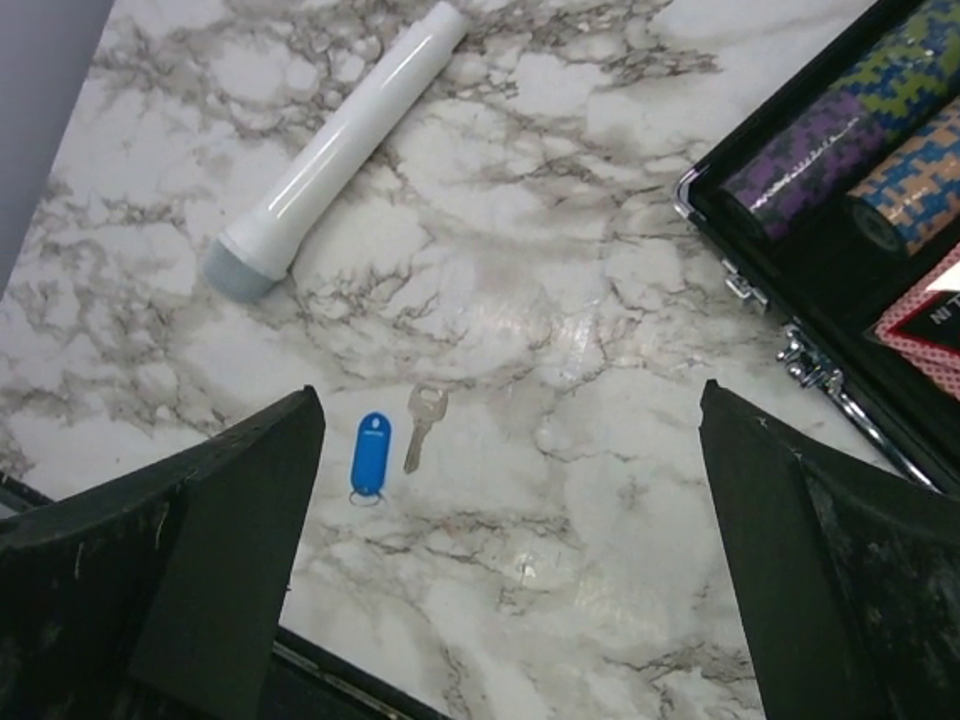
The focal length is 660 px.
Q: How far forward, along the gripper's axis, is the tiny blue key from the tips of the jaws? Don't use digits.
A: twelve centimetres
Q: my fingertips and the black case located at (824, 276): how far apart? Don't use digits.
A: twenty-one centimetres
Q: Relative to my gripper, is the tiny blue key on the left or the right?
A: left
